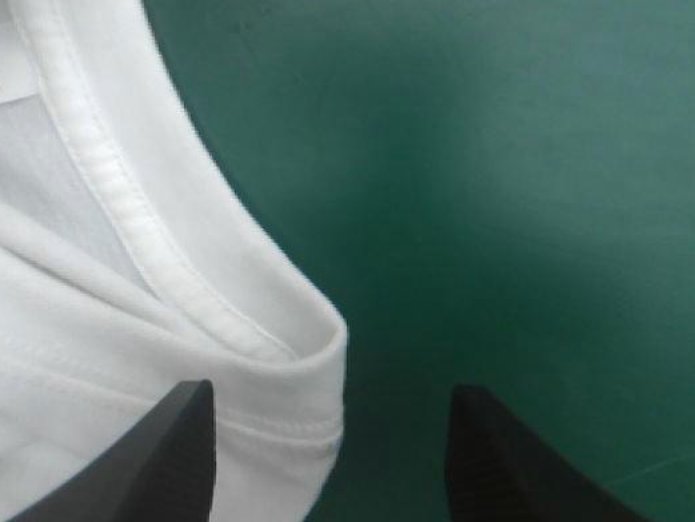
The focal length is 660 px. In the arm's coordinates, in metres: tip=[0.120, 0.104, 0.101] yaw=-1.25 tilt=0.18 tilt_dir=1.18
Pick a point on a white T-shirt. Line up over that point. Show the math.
White T-shirt: at (87, 269)
Going straight down, the gripper lands at: (342, 387)
Offset right in the picture ≈ -0.053 m
Offset up in the picture ≈ 0.025 m
Picture right, in the arm's axes = (cos(yaw), sin(yaw)) = (cos(-1.25), sin(-1.25)) = (0.315, -0.949)
Picture up, in the arm's axes = (-sin(yaw), cos(yaw)) = (0.949, 0.315)
Move = offset right * picture right + offset up * picture up = -0.053 * (0.315, -0.949) + 0.025 * (0.949, 0.315) = (0.007, 0.058) m
New position = tip + move = (0.120, 0.104) + (0.007, 0.058) = (0.127, 0.162) m
Length of the move = sqrt(0.007^2 + 0.058^2) = 0.058 m
Lined up already (within 0.02 m)? 0.058 >= 0.02, so no
